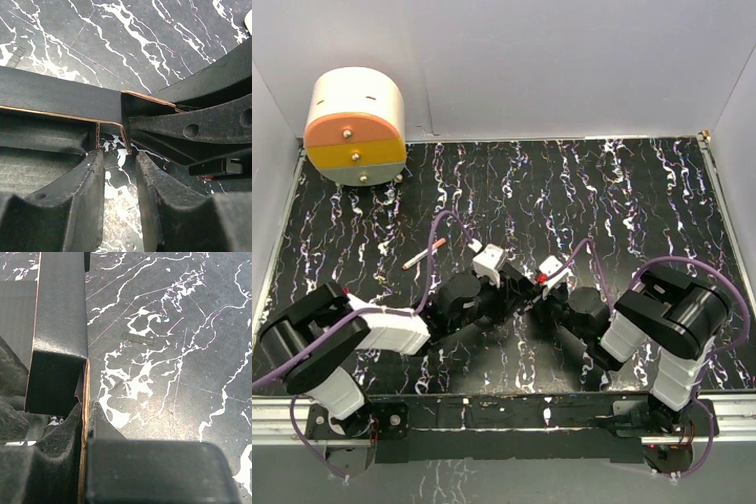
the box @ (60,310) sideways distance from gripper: Left: 0.011 metres.
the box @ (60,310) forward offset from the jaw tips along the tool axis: 0.013 metres.
